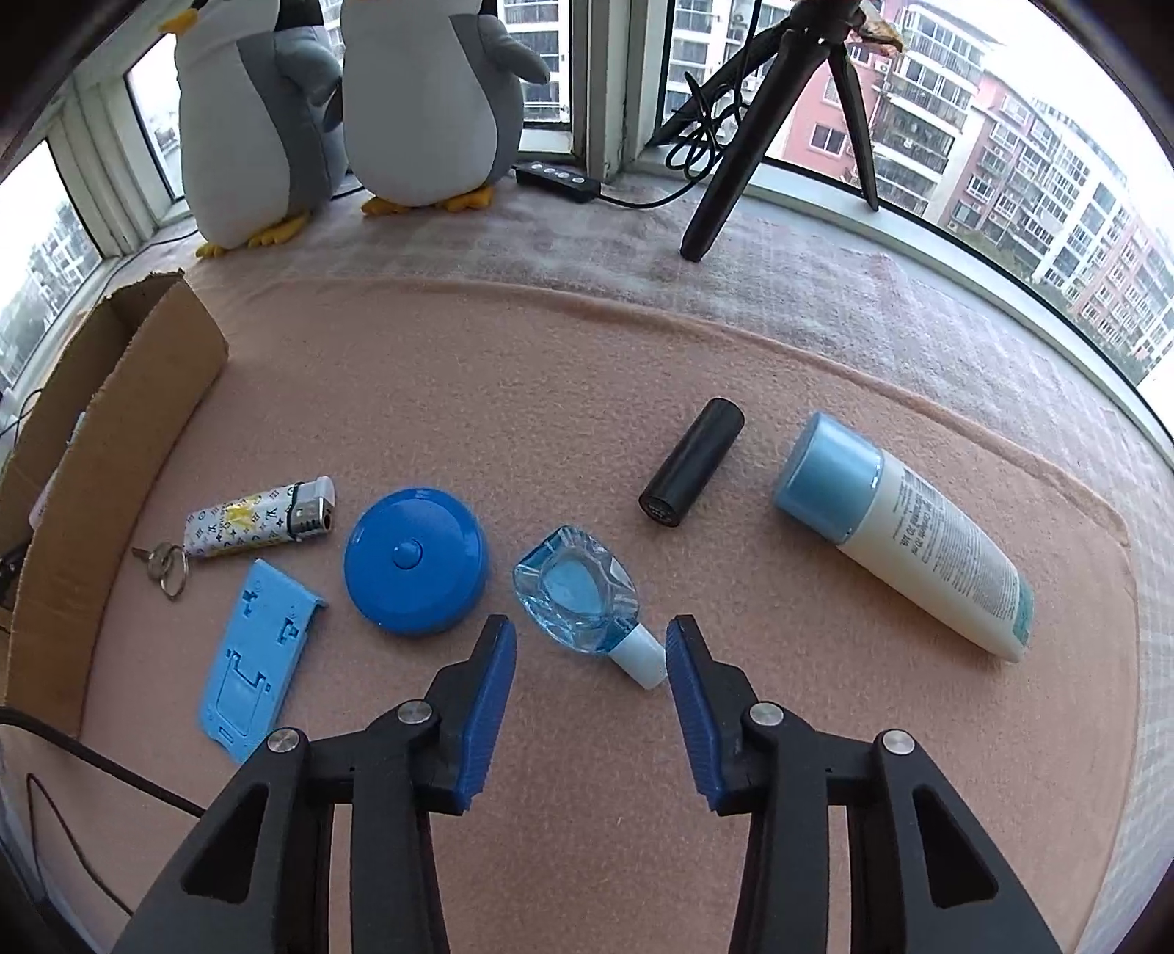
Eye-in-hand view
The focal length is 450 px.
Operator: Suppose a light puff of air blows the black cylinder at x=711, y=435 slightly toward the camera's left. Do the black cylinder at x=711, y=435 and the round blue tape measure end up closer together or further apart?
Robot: closer together
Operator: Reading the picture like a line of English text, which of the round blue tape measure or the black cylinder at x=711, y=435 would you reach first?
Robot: the round blue tape measure
